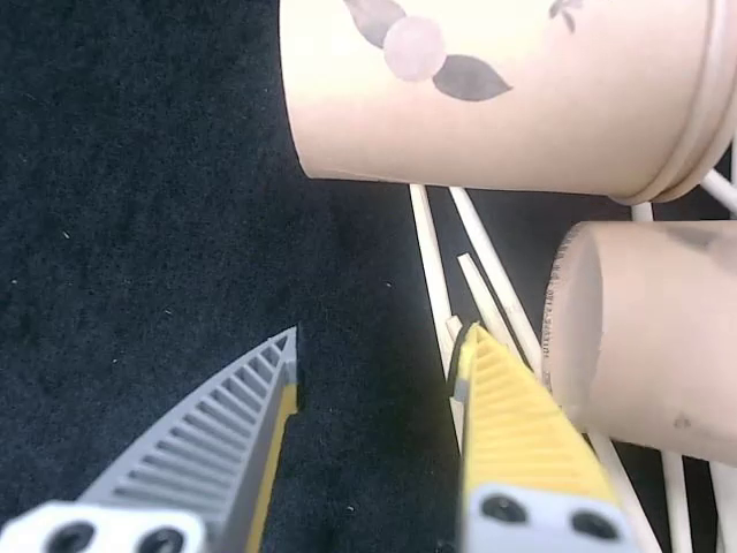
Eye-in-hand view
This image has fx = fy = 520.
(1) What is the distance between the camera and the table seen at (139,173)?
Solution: Approximately 16.9 cm
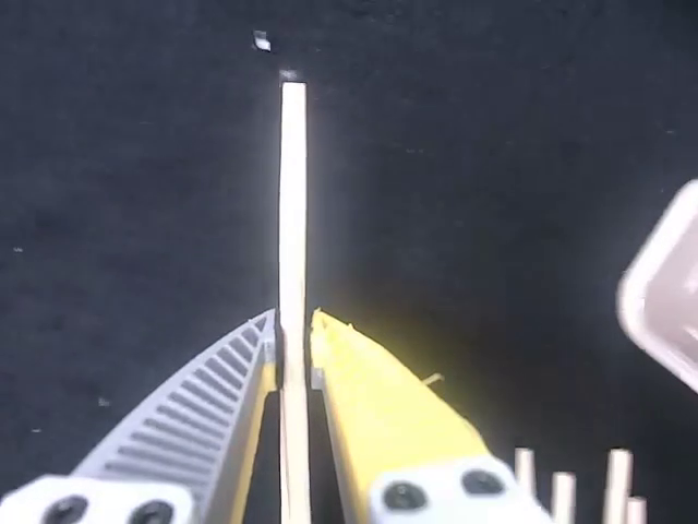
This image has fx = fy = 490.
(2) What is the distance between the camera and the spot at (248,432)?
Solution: Approximately 9.8 cm
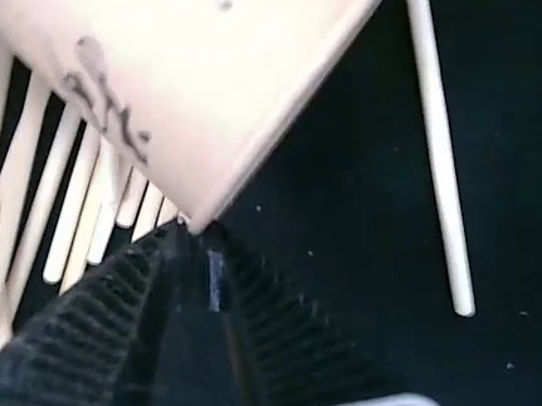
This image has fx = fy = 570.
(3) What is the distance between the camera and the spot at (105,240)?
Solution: Approximately 17.7 cm
